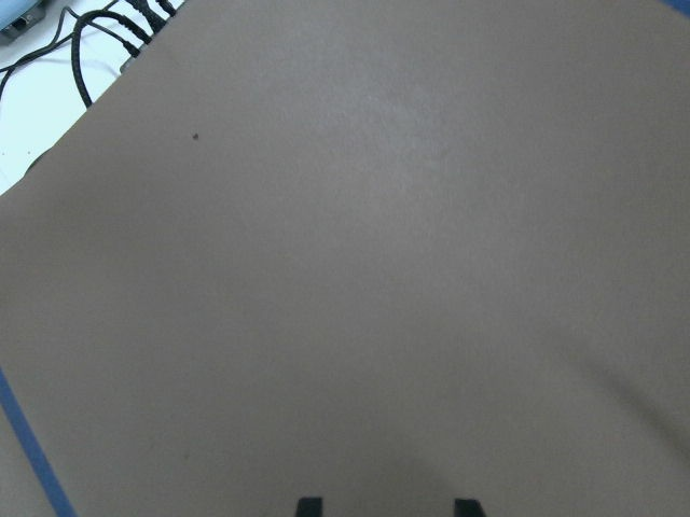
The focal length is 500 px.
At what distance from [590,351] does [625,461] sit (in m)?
0.045

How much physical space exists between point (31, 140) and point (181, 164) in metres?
0.278

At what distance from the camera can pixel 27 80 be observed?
0.497 m

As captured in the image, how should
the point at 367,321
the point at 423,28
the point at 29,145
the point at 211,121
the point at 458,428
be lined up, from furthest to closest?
the point at 29,145
the point at 211,121
the point at 423,28
the point at 367,321
the point at 458,428

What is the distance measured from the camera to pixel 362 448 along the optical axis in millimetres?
229

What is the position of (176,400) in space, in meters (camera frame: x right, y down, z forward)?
(-0.090, 0.076, 0.262)

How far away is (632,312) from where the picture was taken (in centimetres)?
21.3

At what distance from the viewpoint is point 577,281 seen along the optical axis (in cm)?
22.2

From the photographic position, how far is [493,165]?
0.244 metres

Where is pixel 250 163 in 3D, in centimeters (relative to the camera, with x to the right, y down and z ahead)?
(-5.4, -5.3, 28.2)

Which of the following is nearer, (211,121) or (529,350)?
(529,350)

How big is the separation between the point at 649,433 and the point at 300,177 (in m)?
0.200

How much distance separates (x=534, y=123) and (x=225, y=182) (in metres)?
0.167

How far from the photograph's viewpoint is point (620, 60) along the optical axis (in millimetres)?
238

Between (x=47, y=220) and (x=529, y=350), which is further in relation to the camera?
(x=47, y=220)

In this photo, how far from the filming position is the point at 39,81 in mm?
491

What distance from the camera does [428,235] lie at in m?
0.241

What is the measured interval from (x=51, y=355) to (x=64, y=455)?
2.23 inches

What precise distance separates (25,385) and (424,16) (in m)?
0.310

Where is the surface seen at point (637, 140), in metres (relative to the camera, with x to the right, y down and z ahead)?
(0.134, -0.053, 0.228)

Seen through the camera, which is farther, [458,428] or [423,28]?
[423,28]

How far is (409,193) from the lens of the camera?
250 millimetres

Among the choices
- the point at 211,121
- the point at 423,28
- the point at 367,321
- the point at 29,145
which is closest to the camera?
the point at 367,321
